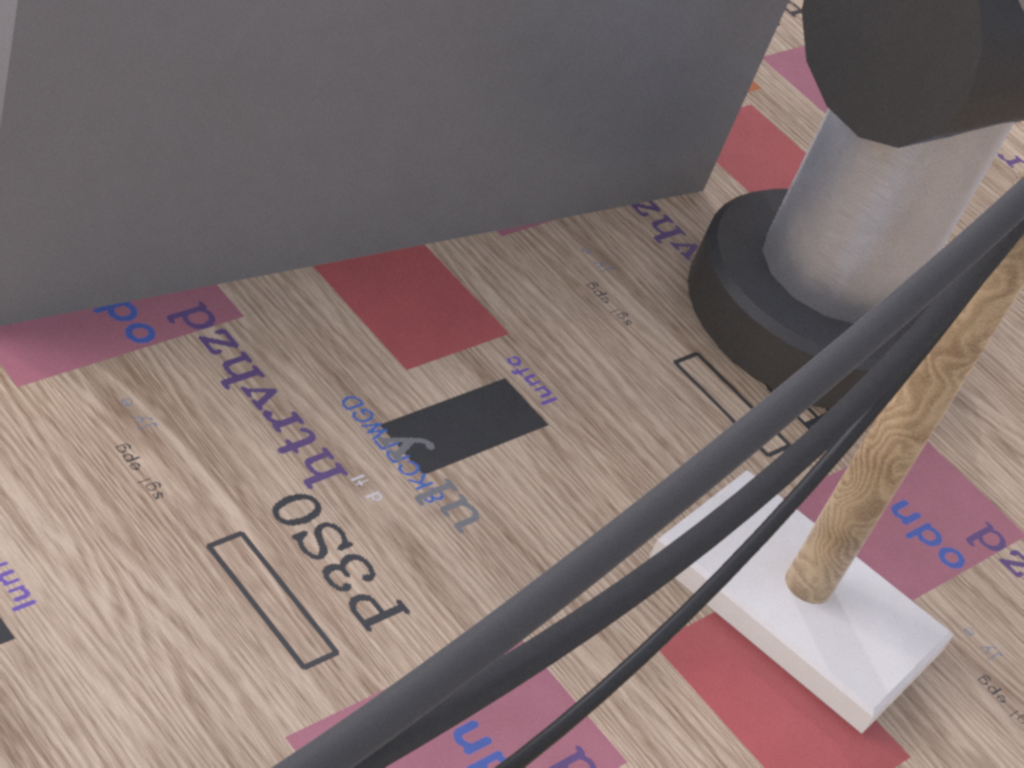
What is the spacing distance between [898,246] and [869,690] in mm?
216

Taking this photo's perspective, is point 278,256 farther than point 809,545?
Yes

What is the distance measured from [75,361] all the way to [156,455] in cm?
5.9

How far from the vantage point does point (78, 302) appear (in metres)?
0.815

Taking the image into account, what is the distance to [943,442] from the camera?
92.3 cm

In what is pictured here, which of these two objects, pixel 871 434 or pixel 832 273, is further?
pixel 832 273

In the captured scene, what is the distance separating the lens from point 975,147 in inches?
33.29

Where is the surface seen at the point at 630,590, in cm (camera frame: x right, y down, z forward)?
(3.4, 6.0, 55.8)

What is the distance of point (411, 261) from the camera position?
906 mm

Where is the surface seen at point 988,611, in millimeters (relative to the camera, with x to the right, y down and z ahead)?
(209, 100, 848)

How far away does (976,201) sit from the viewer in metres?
1.086

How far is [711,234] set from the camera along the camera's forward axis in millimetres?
933

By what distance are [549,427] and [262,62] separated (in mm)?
203

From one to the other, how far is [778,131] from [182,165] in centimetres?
40.8

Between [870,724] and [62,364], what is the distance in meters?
0.359

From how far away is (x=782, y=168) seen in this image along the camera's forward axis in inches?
41.48

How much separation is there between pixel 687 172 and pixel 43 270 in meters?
0.355

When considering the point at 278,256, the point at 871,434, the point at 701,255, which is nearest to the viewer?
the point at 871,434

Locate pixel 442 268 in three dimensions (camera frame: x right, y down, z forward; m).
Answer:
(-0.033, -0.054, 0.909)

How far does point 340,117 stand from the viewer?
0.822 m

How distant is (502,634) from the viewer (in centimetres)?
47.6

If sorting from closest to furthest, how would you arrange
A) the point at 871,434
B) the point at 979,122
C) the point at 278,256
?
1. the point at 871,434
2. the point at 979,122
3. the point at 278,256
